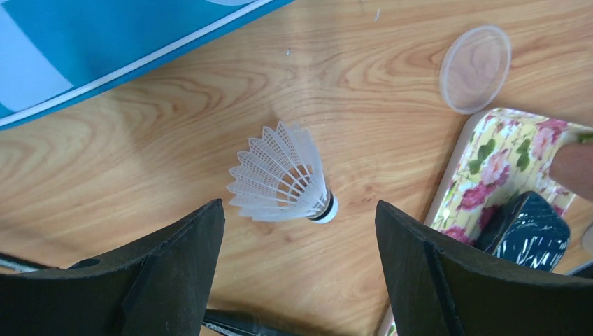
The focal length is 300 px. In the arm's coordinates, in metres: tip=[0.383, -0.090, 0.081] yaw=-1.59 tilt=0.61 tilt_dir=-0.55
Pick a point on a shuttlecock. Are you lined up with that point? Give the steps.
Shuttlecock: at (280, 192)
Going straight down, the gripper lands at: (268, 163)
Gap right in the picture: about 0.006 m
Gap up in the picture: about -0.020 m
Picture right, in the arm's axes = (cos(yaw), sin(yaw)) = (cos(-1.59), sin(-1.59)) = (-0.019, -1.000)
Picture up, in the arm's axes = (-sin(yaw), cos(yaw)) = (1.000, -0.019)
Move = gap right * picture right + gap up * picture up = 0.006 * (-0.019, -1.000) + (-0.020) * (1.000, -0.019) = (-0.020, -0.006) m
New position = tip + move = (0.383, -0.090) + (-0.020, -0.006) = (0.363, -0.096) m
Length of the move = sqrt((-0.020)^2 + (-0.006)^2) = 0.021 m
Lined up (within 0.02 m)? 0.021 >= 0.02, so no
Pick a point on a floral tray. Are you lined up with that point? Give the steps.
Floral tray: at (511, 139)
Going straight down, the gripper lands at: (268, 163)
Gap right in the picture: about 0.241 m
Gap up in the picture: about -0.003 m
Picture right, in the arm's axes = (cos(yaw), sin(yaw)) = (cos(-1.59), sin(-1.59)) = (-0.019, -1.000)
Picture up, in the arm's axes = (-sin(yaw), cos(yaw)) = (1.000, -0.019)
Move = gap right * picture right + gap up * picture up = 0.241 * (-0.019, -1.000) + (-0.003) * (1.000, -0.019) = (-0.008, -0.241) m
New position = tip + move = (0.383, -0.090) + (-0.008, -0.241) = (0.375, -0.331) m
Length of the move = sqrt((-0.008)^2 + (-0.241)^2) = 0.241 m
Lined up (within 0.02 m)? 0.241 >= 0.02, so no
